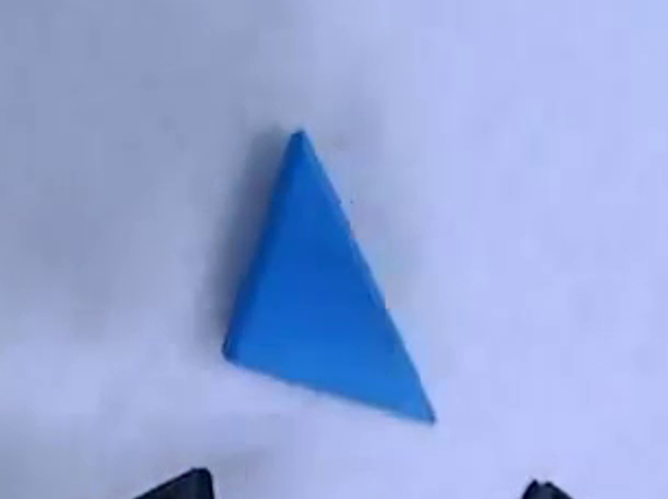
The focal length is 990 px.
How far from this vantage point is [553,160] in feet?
0.573

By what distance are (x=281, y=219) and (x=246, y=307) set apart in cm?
1.5

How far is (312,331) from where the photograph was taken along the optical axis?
0.526 feet

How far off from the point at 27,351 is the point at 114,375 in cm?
1.5

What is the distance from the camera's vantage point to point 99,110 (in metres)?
0.155

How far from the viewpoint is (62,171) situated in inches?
6.07

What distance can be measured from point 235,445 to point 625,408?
0.235 feet

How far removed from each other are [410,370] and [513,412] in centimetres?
2.5

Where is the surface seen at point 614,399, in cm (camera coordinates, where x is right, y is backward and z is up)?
(5.0, -18.4, -2.7)

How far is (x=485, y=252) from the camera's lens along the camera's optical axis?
6.86 inches

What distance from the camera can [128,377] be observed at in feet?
0.525

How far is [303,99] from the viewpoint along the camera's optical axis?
16.3 cm

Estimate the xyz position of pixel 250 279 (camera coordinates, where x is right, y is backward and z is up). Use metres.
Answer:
(-0.013, -0.159, -0.005)

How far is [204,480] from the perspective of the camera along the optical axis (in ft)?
0.406

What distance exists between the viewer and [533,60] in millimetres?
171

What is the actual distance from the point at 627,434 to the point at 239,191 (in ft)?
0.277

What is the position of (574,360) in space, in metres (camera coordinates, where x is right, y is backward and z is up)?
(0.043, -0.181, -0.020)

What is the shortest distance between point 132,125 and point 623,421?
0.102 meters
